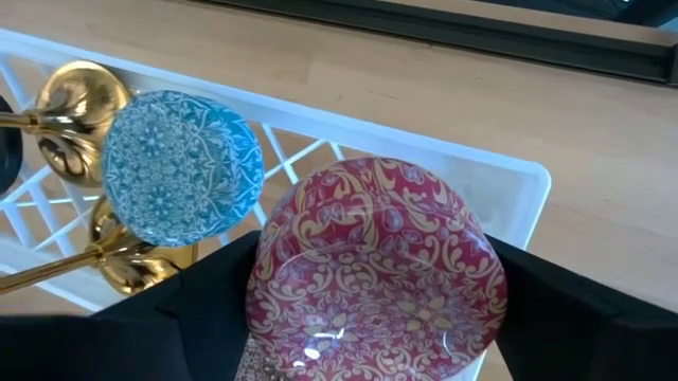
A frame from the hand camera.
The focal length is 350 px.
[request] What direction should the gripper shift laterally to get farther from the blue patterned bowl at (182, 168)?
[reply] right
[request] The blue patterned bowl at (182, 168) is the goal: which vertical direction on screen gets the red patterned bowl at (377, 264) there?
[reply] up
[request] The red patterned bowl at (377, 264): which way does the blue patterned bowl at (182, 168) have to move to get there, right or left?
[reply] right
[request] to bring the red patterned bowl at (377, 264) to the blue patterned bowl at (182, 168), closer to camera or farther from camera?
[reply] farther
